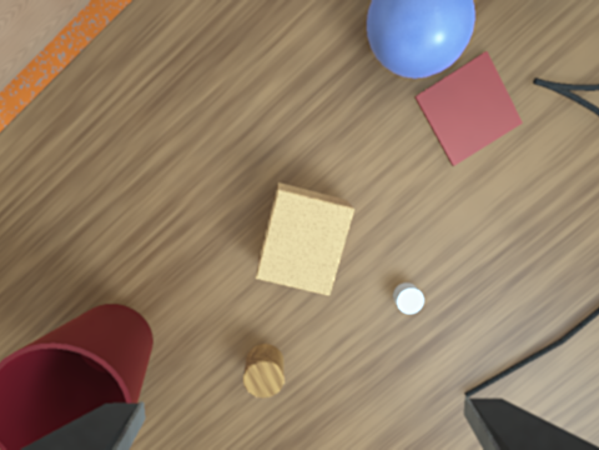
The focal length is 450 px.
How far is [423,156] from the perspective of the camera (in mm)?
338

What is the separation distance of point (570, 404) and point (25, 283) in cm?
46.1

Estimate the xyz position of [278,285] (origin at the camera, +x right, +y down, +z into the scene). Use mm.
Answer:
(-16, 48, 354)

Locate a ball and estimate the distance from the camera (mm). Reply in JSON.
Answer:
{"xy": [419, 34], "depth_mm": 260}

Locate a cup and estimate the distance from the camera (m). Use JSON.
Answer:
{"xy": [66, 376], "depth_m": 0.334}

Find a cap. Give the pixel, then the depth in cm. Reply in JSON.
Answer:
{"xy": [408, 298], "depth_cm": 34.7}

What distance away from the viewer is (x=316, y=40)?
0.32m

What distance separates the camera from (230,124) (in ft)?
1.07

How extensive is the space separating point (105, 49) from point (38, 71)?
2.530ft

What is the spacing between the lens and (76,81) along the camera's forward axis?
317mm

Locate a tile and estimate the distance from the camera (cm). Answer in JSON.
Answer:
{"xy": [468, 109], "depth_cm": 32.8}

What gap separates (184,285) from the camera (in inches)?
13.82

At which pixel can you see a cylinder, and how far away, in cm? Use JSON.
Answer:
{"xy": [263, 370], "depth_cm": 33.7}

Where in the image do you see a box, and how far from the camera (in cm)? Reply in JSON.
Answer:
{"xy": [305, 239], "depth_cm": 30.7}

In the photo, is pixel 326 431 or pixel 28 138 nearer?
pixel 28 138

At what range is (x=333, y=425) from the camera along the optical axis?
382mm

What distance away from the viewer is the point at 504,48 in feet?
1.06

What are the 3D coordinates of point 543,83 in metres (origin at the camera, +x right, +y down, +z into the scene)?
(0.179, -0.104, 0.326)

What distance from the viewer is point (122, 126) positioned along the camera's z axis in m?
0.33

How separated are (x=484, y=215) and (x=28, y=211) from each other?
1.134 feet

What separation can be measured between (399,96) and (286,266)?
0.15 metres

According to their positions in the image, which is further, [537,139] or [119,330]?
[537,139]
